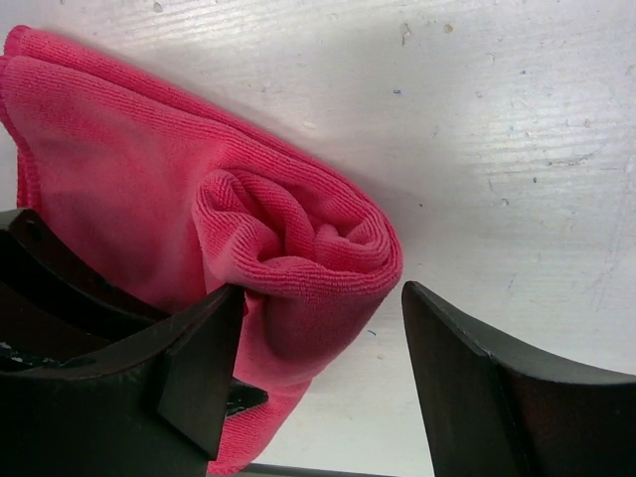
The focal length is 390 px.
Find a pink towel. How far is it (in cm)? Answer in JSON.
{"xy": [175, 198], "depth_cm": 18.1}
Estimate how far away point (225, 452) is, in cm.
17.8
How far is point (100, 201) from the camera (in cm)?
19.1
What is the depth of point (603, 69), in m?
0.136
